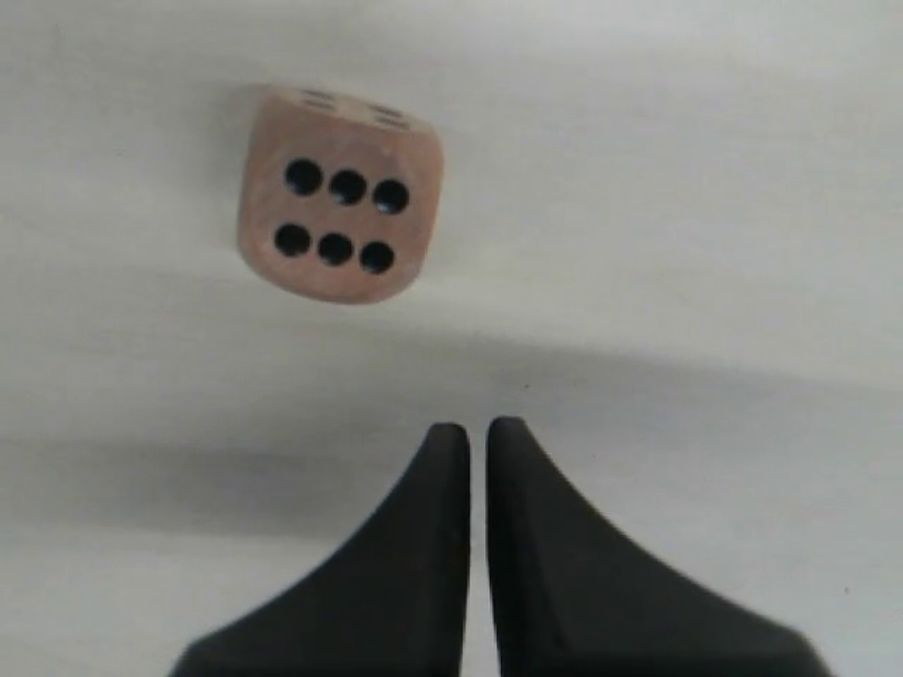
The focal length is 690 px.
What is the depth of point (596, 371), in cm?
15.3
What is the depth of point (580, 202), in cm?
13.8
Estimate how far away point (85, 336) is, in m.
0.132
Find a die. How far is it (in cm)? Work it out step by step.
Location: (343, 169)
Endpoints: (244, 180), (435, 218)
Apparent span = √((435 − 244)² + (218 − 180)²) = 195 px
True span ≈ 2.9 cm
Depth = focal length × true span ÷ apparent span = 690 × 2.9 ÷ 195 = 10.3 cm
